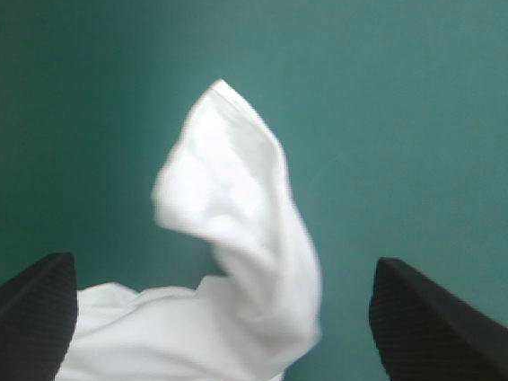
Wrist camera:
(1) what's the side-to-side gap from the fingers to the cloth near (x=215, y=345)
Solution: 0.2 inches to the left
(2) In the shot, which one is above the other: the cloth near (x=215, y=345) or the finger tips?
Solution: The finger tips
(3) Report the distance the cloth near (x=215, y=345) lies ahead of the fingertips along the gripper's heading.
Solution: Approximately 5.4 inches
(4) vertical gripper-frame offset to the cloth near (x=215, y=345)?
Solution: 5.7 inches down
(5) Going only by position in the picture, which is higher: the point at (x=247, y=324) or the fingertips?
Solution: The fingertips
